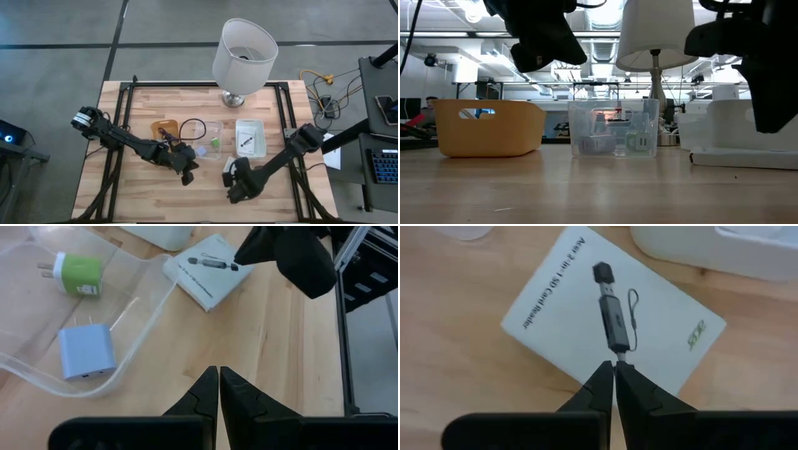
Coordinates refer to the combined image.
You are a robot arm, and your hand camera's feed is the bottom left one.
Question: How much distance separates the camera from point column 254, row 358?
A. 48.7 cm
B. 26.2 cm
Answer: B. 26.2 cm

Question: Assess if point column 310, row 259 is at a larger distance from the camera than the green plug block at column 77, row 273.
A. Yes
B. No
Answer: B. No

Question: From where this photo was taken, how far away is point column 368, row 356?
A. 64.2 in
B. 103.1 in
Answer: A. 64.2 in

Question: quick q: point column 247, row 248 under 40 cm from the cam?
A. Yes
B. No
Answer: A. Yes

